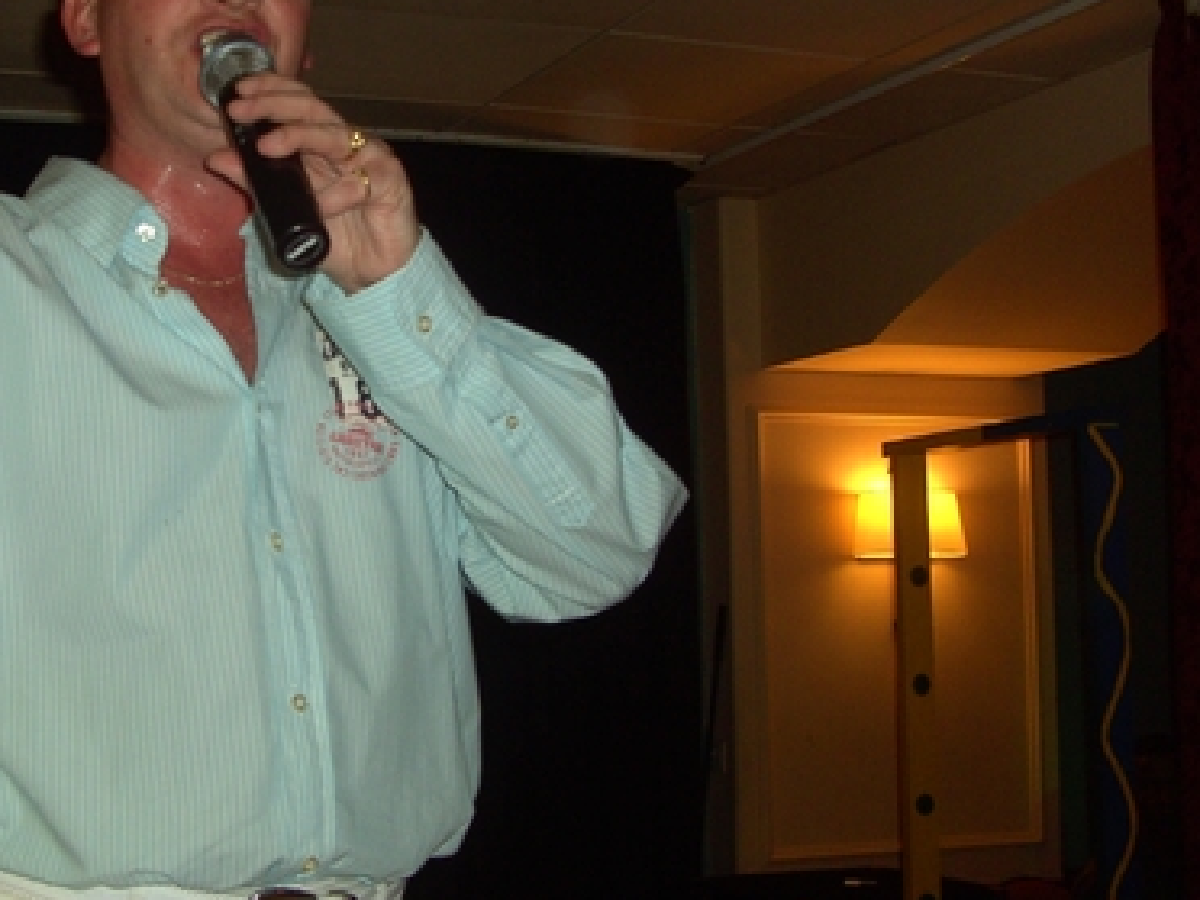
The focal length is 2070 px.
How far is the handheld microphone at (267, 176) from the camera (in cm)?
136.3
